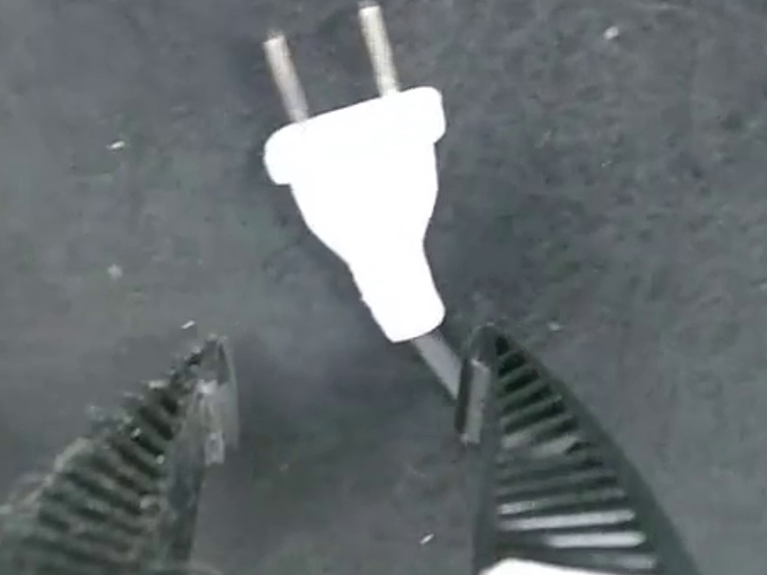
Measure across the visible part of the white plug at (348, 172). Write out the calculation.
Physical span ≈ 2.5 cm
Opposite edges: (268, 172), (435, 172)
Span in pixels = 435 − 268 = 167 px
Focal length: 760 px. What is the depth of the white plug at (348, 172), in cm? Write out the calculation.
Distance = focal length × physical span / span in pixels = 760 × 2.5 / 167 = 11.4 cm
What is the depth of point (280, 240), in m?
0.122
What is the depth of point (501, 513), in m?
0.090
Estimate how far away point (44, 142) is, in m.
0.114
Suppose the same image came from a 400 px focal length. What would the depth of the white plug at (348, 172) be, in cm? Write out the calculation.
Distance = focal length × physical span / span in pixels = 400 × 2.5 / 167 = 6.0 cm
